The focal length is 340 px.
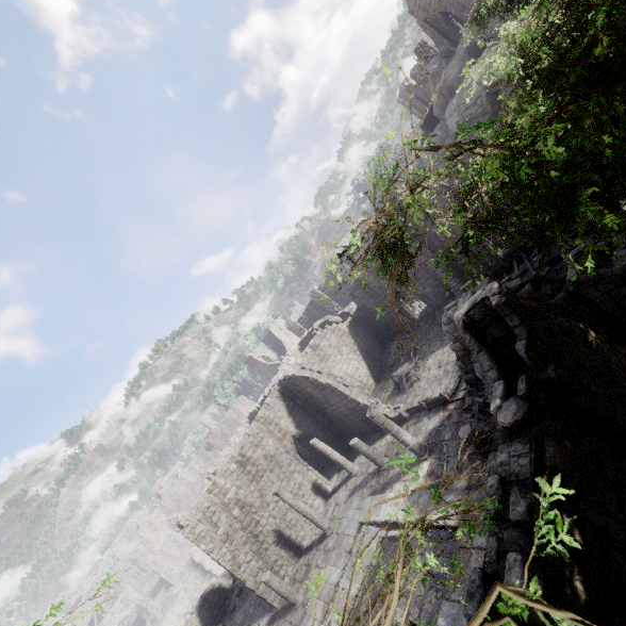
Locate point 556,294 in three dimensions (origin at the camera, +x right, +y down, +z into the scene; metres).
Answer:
(7.80, -0.58, 10.82)

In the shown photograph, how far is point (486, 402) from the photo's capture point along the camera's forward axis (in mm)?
13907

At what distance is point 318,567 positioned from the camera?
1769 cm

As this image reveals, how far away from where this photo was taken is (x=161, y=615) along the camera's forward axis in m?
51.6

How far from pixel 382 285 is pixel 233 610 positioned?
82.7ft

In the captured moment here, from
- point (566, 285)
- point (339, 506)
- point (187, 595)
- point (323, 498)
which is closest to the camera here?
point (566, 285)

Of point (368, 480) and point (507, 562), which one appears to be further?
point (368, 480)

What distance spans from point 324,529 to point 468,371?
1202cm

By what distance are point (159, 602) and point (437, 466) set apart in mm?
63005

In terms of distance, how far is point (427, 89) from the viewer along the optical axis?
41.6 m

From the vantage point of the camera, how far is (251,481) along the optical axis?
21375mm

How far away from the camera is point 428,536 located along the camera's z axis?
12.8 meters

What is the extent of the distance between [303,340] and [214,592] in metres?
22.1

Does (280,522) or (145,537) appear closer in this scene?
(280,522)

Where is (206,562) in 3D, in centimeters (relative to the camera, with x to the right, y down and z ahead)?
(-1636, 3842, 5279)

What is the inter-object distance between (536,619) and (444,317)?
1076 centimetres

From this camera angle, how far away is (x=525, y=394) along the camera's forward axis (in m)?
5.52

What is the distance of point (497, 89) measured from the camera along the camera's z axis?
21808 mm

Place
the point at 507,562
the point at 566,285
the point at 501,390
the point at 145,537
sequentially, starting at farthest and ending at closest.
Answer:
1. the point at 145,537
2. the point at 566,285
3. the point at 501,390
4. the point at 507,562

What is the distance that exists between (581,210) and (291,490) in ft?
77.0

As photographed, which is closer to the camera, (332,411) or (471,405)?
(471,405)

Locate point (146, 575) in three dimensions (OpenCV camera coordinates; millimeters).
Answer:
(-38219, 60493, 79264)

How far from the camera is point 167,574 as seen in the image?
54070 millimetres
